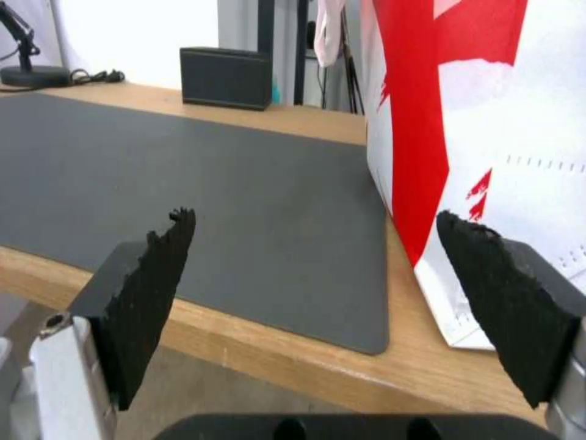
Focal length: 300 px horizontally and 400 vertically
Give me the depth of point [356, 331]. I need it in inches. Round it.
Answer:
Close to 9 inches.
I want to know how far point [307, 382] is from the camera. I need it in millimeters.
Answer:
Looks like 201 millimeters.
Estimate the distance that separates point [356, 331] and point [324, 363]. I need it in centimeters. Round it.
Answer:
Straight line: 3 centimeters.
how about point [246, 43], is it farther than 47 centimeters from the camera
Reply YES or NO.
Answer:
YES
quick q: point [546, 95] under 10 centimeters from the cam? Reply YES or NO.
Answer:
NO
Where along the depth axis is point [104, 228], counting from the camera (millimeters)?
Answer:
It's 289 millimeters away.
